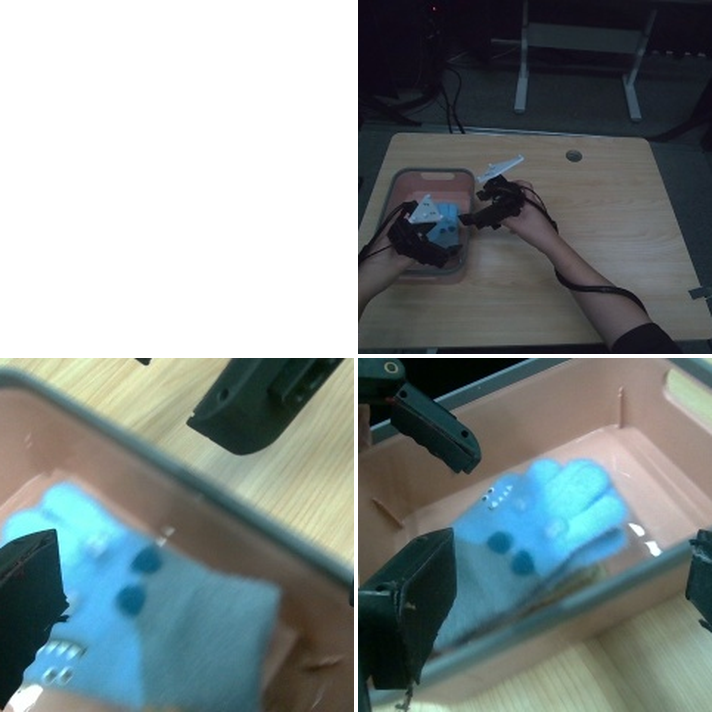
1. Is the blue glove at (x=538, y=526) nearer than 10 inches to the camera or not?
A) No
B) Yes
B)
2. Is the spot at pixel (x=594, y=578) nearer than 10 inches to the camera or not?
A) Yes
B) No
A)
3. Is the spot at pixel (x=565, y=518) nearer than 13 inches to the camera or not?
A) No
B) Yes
B)
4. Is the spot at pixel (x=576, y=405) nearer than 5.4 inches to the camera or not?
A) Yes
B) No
B)
